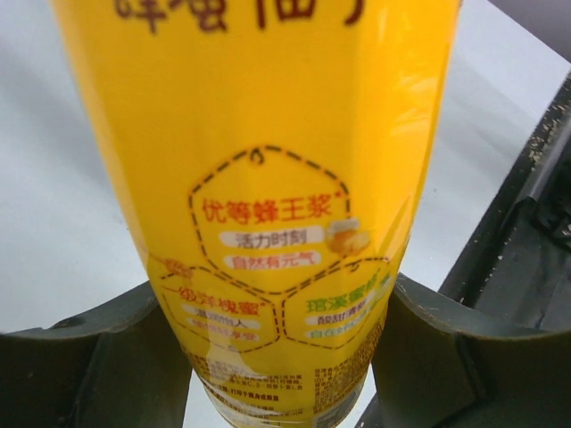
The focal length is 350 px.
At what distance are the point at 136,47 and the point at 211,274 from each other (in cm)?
3.6

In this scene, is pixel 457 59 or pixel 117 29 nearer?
pixel 117 29

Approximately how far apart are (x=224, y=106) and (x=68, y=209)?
0.270 m

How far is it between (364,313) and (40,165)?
29.6cm

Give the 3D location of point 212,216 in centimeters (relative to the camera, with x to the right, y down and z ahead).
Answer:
(-1.2, 0.0, 5.4)

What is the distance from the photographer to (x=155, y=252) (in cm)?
6.2

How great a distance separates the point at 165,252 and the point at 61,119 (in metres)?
0.300

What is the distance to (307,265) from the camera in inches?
2.38

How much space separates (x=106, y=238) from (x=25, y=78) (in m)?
0.168

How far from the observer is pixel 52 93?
0.982 feet

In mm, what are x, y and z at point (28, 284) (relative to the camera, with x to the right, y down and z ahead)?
(-179, 47, 236)

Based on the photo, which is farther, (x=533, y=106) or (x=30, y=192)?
(x=533, y=106)

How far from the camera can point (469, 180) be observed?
1.247 feet

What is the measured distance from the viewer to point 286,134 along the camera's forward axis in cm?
4.8

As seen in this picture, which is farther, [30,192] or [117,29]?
[30,192]

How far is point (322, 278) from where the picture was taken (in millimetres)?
63

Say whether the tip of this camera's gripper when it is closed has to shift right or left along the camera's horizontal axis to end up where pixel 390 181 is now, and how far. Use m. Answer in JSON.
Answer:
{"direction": "right", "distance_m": 0.019}

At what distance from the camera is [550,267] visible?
352mm

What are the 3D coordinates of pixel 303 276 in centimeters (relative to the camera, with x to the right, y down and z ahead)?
(0.3, 1.1, 6.2)

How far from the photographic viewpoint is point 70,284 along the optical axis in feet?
0.797

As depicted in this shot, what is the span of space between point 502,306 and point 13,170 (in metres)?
0.430

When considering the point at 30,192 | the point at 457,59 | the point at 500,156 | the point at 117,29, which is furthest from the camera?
the point at 457,59

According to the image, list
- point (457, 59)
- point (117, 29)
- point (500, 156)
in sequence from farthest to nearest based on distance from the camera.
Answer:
1. point (457, 59)
2. point (500, 156)
3. point (117, 29)

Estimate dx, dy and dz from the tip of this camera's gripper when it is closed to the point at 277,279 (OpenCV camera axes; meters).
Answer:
(0.000, -0.007, -0.088)

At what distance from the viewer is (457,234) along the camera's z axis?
34.6 cm

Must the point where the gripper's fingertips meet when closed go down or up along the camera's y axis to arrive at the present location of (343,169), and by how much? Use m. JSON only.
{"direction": "up", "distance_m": 0.025}

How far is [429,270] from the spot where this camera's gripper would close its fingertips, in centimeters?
21.9
